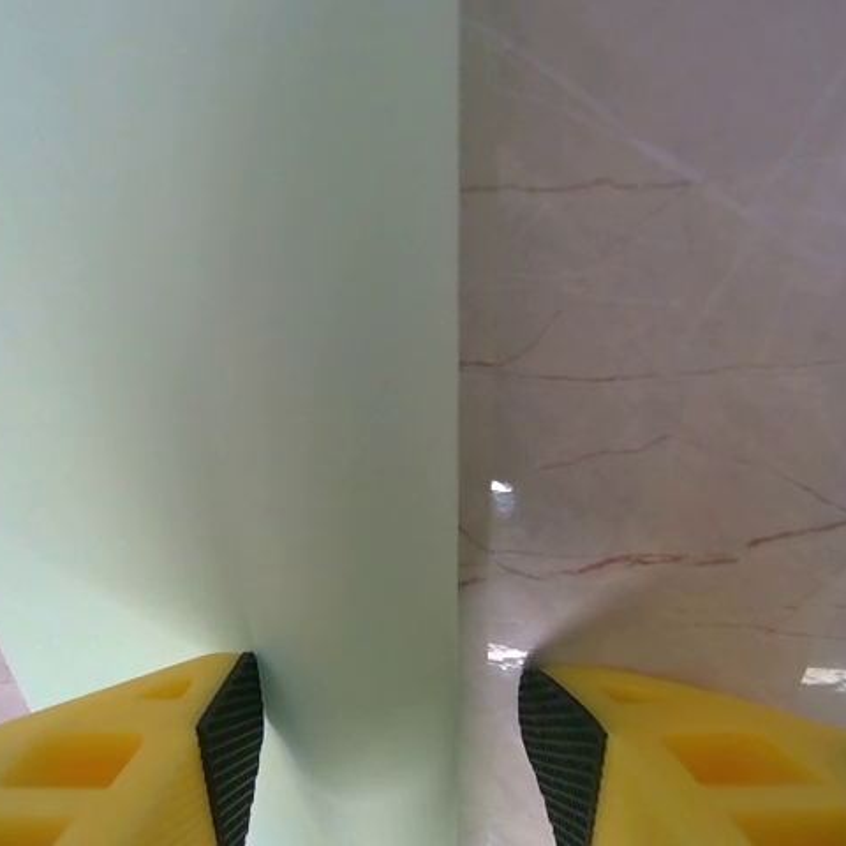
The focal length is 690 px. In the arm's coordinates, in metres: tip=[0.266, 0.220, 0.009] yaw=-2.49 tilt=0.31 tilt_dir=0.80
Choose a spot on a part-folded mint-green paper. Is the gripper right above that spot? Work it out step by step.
Part-folded mint-green paper: pixel (145, 237)
Where the gripper would land: (404, 677)
Gap right in the picture ≈ -0.027 m
Gap up in the picture ≈ 0.058 m
Picture right, in the arm's axes = (cos(yaw), sin(yaw)) = (cos(-2.49), sin(-2.49)) = (-0.795, -0.606)
Picture up, in the arm's axes = (-sin(yaw), cos(yaw)) = (0.606, -0.795)
Move = gap right × picture right + gap up × picture up = -0.027 × (-0.795, -0.606) + 0.058 × (0.606, -0.795) = (0.057, -0.030) m
Target = tip + move = (0.266, 0.220) + (0.057, -0.030) = (0.323, 0.190) m
Distance to move = √(0.057² + (-0.030)²) = 0.064 m
Lined up (within 0.02 m)? 0.064 ≥ 0.02, so no
